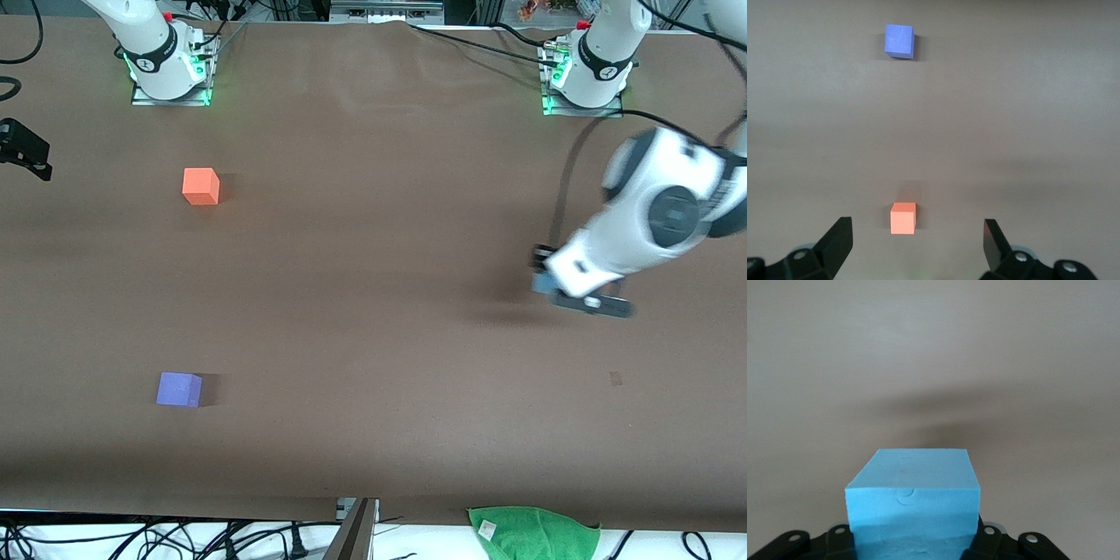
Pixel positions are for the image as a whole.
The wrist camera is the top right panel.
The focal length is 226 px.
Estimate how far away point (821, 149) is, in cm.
61.1
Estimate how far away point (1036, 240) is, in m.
0.660
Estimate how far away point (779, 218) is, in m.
0.645
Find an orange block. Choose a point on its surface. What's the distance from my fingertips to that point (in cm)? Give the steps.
Where the fingertips would meet: pixel (920, 223), depth ≈ 16.4 cm
Orange block: pixel (903, 217), depth ≈ 58.6 cm
Ahead = object depth − fingertip depth = 58.6 − 16.4 = 42.2 cm
Right of the fingertips ≈ -7.1 cm
Down from the fingertips ≈ 14.0 cm
Straight-line distance = √(ahead² + right² + down²) = √(42.2² + (-7.1)² + 14.0²) = 45.0 cm
